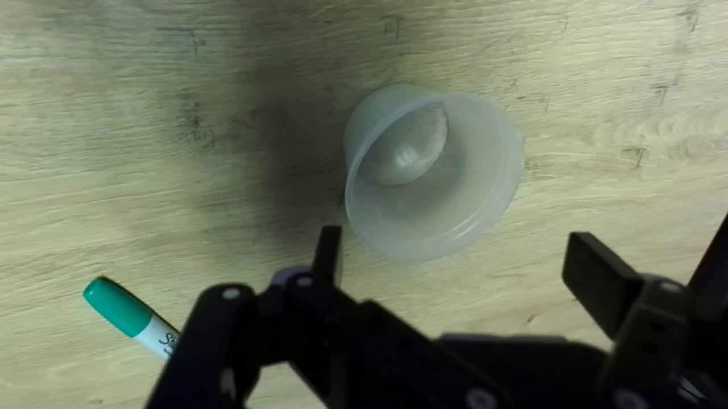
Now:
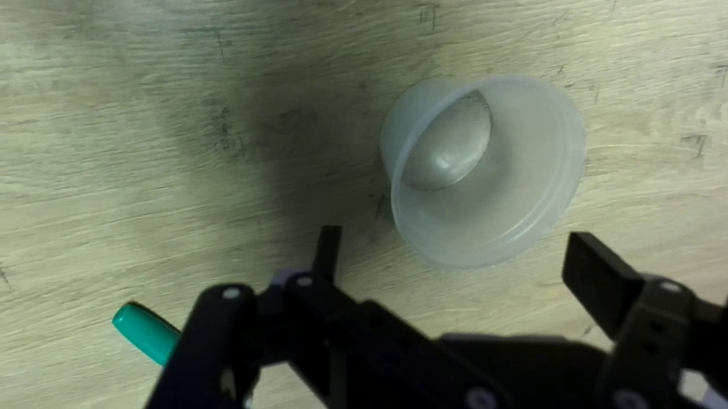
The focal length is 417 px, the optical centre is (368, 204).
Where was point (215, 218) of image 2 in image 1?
[185, 203]
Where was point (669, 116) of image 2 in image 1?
[612, 129]
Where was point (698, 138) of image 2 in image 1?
[637, 151]
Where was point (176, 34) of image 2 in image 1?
[152, 31]
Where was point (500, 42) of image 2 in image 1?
[458, 55]
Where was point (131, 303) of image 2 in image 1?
[101, 278]
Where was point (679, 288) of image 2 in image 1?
on the gripper
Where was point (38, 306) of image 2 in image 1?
[12, 277]
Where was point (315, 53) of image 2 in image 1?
[285, 56]
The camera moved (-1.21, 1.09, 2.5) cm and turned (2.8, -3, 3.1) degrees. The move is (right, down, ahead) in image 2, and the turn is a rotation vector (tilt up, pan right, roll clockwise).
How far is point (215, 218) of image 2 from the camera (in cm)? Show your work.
Match in image 1: (185, 203)
Lens distortion: small
With the camera's turn undone = (185, 203) rotated by (-2.8, 3, -3.1) degrees = (211, 232)
Parallax in y = 232 - 218 = 14 px
Pixels from centre = 232 - 204 = 28 px
Depth = (focal length * move down - pixels from centre * move ahead) / parallax = (417 * 1.09 - 28 * 2.5) / 14 = (454.53 - 70) / 14 = 384.53 / 14 = 27.5 cm
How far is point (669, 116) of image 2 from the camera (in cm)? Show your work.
Match in image 1: (612, 129)
Lens distortion: small
With the camera's turn undone = (612, 129) rotated by (-2.8, 3, -3.1) degrees = (636, 134)
Parallax in x = 636 - 669 = -33 px
Pixels from centre = 636 - 368 = 268 px
Depth = (focal length * move right - pixels from centre * move ahead) / parallax = (417 * (-1.21) - 268 * 2.5) / (-33) = (-504.57 - 670) / (-33) = -1174.57 / (-33) = 35.6 cm
